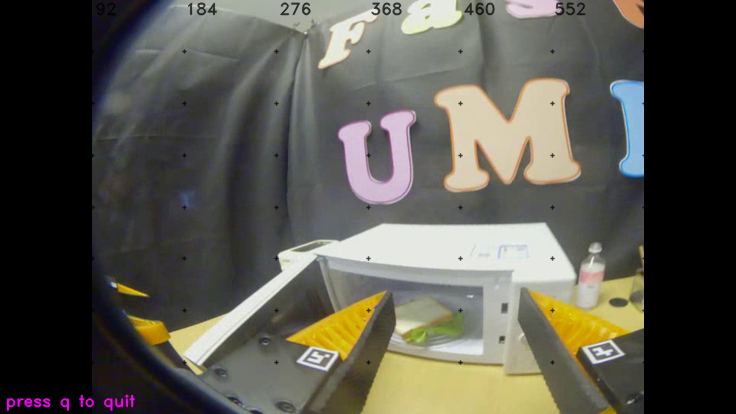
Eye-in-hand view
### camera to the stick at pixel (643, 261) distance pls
280 mm

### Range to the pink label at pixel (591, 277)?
349 mm

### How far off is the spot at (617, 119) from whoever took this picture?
324 mm

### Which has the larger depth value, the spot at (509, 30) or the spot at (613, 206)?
The spot at (509, 30)

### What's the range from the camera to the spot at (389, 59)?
660 mm

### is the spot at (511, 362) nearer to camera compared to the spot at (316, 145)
Yes

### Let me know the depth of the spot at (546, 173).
465 mm

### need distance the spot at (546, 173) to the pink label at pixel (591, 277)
313 mm

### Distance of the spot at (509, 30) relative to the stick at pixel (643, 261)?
820 mm

